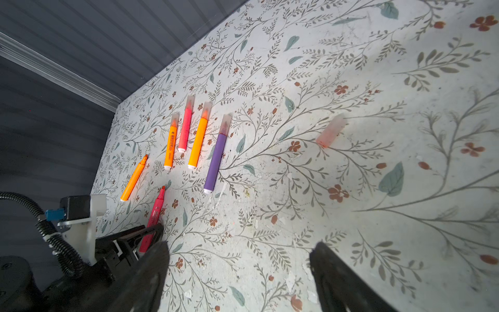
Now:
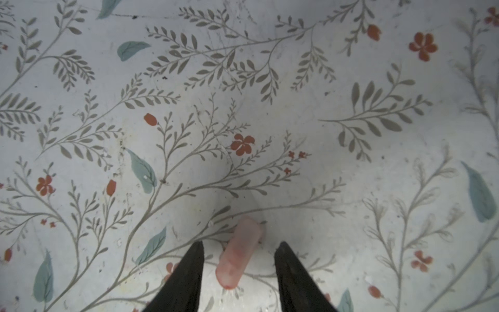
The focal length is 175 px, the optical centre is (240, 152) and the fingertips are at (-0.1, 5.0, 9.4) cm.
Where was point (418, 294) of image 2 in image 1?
[466, 171]
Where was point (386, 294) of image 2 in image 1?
[434, 168]
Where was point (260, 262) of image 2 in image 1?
[340, 143]
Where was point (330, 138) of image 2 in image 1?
[398, 82]
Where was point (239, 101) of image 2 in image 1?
[342, 71]
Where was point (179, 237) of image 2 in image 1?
[300, 130]
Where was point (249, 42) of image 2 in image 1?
[352, 46]
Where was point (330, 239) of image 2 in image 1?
[390, 133]
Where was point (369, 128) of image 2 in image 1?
[429, 73]
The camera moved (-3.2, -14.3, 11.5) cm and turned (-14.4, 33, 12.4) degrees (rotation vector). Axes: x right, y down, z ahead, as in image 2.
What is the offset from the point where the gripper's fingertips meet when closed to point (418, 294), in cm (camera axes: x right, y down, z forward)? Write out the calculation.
Same point in image 1: (466, 171)
Lens distortion: small
Corrected for the turn = (466, 171) rotated by (14.4, -33, -12.4) degrees = (300, 103)
Shift in y = 103 − 294 = -191 px
Pixels from centre = 103 − 152 = -49 px
Depth = (focal length × move down − pixels from centre × move ahead) / shift = (175 × (-14.3) − (-49) × 11.5) / (-191) = (-2502.5 − (-563.5)) / (-191) = -1939 / (-191) = 10.2 cm
Right of the camera ≈ 10.4 cm
Down from the camera ≈ 7.8 cm
Offset = (right, down, depth) − fingertips = (10.4, 7.8, 10.2) − (-0.1, 5.0, 9.4) = (10.5, 2.8, 0.8) cm
Is that point where the fingertips would close? no
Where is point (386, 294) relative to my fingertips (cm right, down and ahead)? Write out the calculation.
Same point in image 1: (434, 168)
Lens distortion: small
Corrected for the turn = (434, 168) rotated by (14.4, -33, -12.4) degrees = (285, 104)
Shift in y = 104 − 294 = -190 px
Pixels from centre = 104 − 152 = -48 px
Depth = (focal length × move down − pixels from centre × move ahead) / shift = (175 × (-14.3) − (-48) × 11.5) / (-190) = (-2502.5 − (-552)) / (-190) = -1950.5 / (-190) = 10.3 cm
Right of the camera ≈ 8.6 cm
Down from the camera ≈ 7.9 cm
Offset = (right, down, depth) − fingertips = (8.6, 7.9, 10.3) − (-0.1, 5.0, 9.4) = (8.7, 2.9, 0.9) cm
Is that point where the fingertips would close? no
